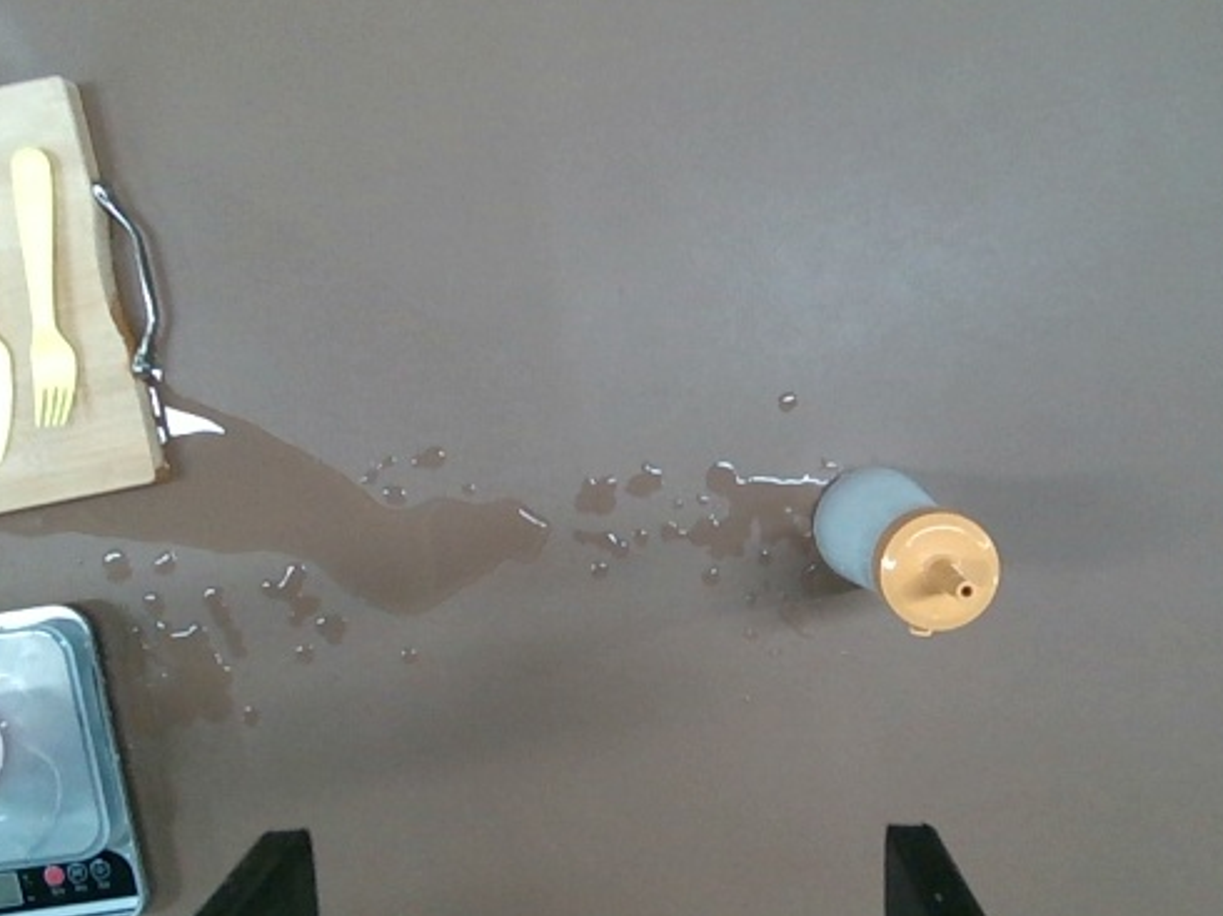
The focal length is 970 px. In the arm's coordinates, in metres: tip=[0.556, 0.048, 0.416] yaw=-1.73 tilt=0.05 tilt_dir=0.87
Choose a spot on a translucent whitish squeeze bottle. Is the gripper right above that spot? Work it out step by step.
Translucent whitish squeeze bottle: at (914, 552)
Going straight down, the gripper lands at: (673, 524)
Offset right in the image ≈ 0.110 m
Offset up in the image ≈ 0.008 m, ignoring height (the point only appears below the landing spot because of the viewpoint)
Image right, in the arm's axes = (cos(yaw), sin(yaw)) = (cos(-1.73), sin(-1.73)) = (-0.159, -0.987)
Image up, in the arm's axes = (-sin(yaw), cos(yaw)) = (0.987, -0.159)
Move = offset right * image right + offset up * image up = 0.110 * (-0.159, -0.987) + 0.008 * (0.987, -0.159) = (-0.010, -0.110) m
Target = tip + move = (0.556, 0.048) + (-0.010, -0.110) = (0.546, -0.062) m
Length of the move = sqrt((-0.010)^2 + (-0.110)^2) = 0.110 m
Lined up (within 0.02 m)? 0.110 >= 0.02, so no
